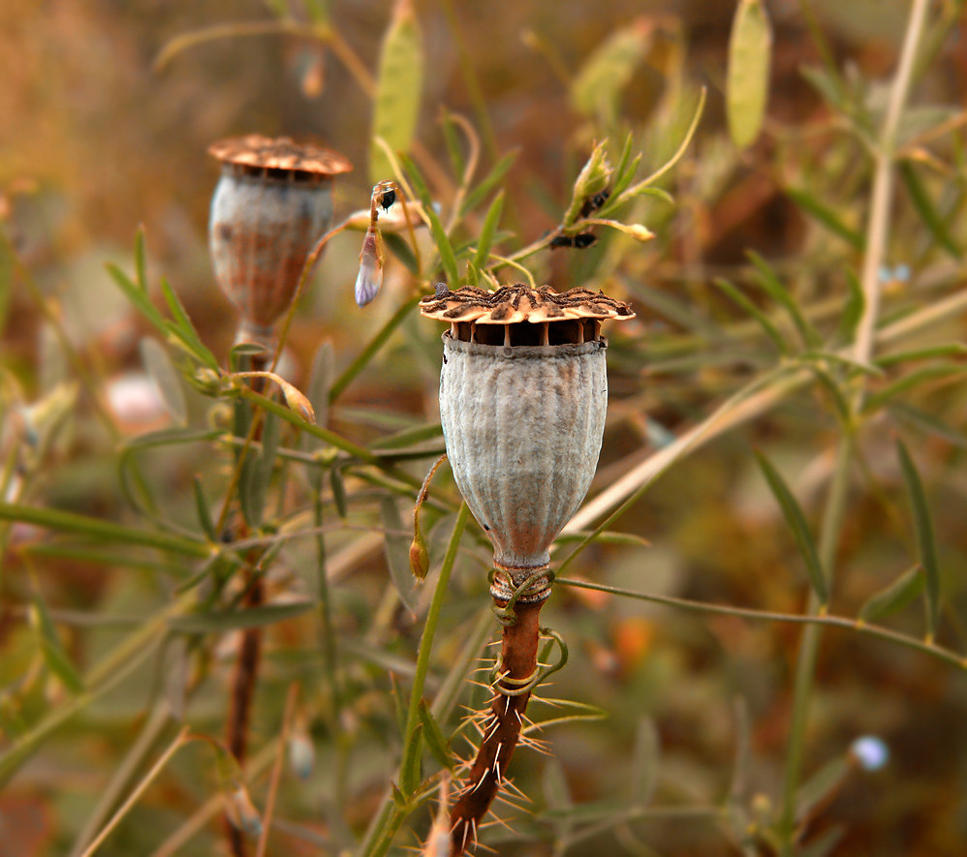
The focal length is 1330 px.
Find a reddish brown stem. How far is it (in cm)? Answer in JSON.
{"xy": [498, 727], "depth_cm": 8.8}
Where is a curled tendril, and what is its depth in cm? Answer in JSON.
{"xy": [537, 672], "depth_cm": 9.0}
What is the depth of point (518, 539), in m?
0.084
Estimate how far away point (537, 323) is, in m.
0.081
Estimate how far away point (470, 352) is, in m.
0.081
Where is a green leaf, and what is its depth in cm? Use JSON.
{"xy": [923, 535], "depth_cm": 11.7}
